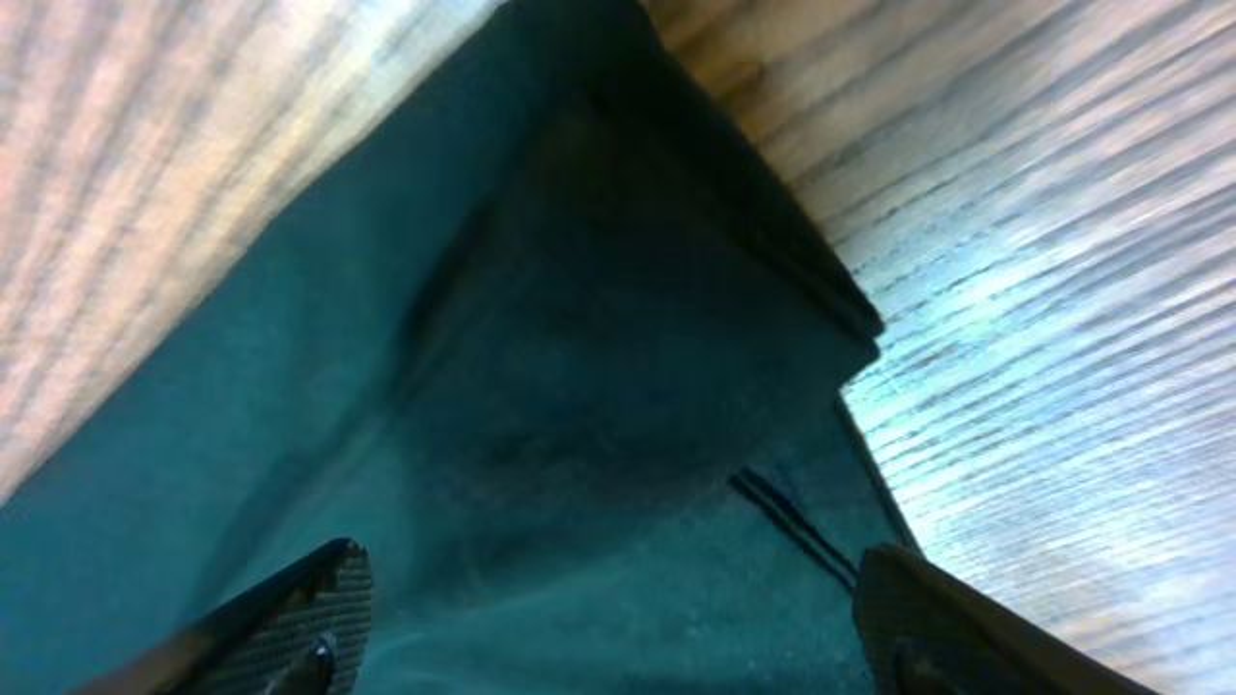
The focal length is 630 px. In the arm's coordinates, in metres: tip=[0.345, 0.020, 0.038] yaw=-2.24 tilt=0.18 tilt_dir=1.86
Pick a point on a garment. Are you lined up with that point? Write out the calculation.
Garment: pixel (543, 325)
Going straight down, the gripper lands at: (634, 405)
Error right in the image ≈ -0.018 m
Error up in the image ≈ 0.016 m
Image right, in the arm's axes = (cos(yaw), sin(yaw)) = (cos(-2.24), sin(-2.24)) = (-0.620, -0.784)
Image up, in the arm's axes = (-sin(yaw), cos(yaw)) = (0.784, -0.620)
Move = error right * image right + error up * image up = -0.018 * (-0.620, -0.784) + 0.016 * (0.784, -0.620) = (0.024, 0.004) m
New position = tip + move = (0.345, 0.020) + (0.024, 0.004) = (0.369, 0.024) m
Length of the move = sqrt(0.024^2 + 0.004^2) = 0.024 m
Lined up (within 0.02 m)? 0.024 >= 0.02, so no
